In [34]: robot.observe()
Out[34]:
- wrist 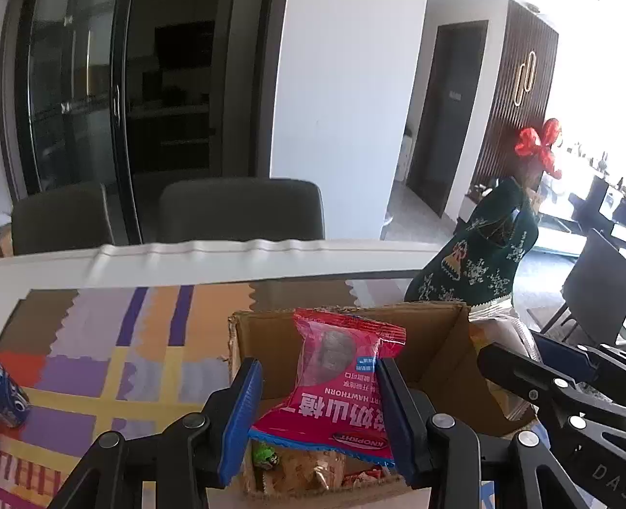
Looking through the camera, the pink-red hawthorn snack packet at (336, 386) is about 9.9 cm away.
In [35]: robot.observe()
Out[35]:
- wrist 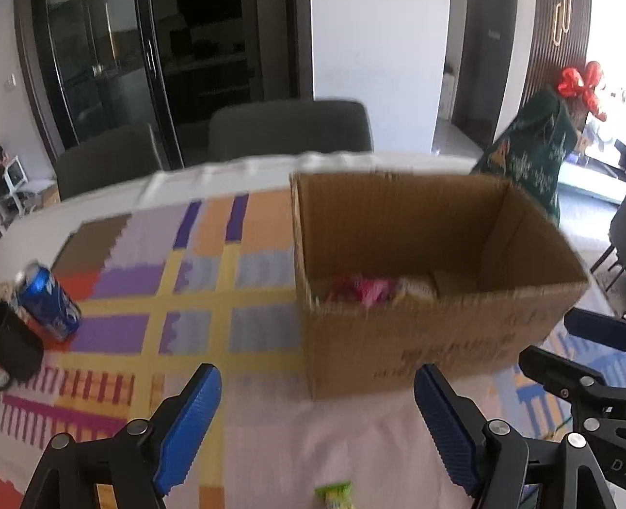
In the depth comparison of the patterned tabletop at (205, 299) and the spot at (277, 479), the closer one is the spot at (277, 479).
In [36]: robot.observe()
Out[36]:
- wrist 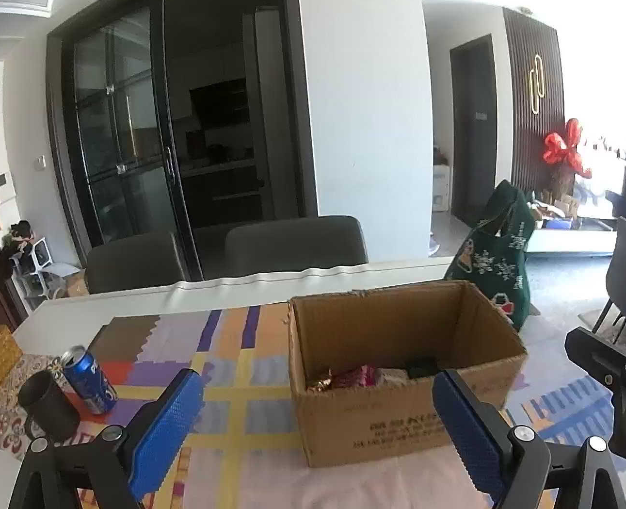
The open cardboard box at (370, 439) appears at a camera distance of 25.1 cm.
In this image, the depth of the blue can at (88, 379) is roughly 32.0 cm.
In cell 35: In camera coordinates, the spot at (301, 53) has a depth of 104.7 cm.
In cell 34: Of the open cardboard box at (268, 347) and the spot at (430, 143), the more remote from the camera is the spot at (430, 143).
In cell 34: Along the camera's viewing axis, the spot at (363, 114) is 120.3 cm out.
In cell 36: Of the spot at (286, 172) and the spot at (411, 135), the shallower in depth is the spot at (411, 135).
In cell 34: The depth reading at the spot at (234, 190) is 61.6 cm.
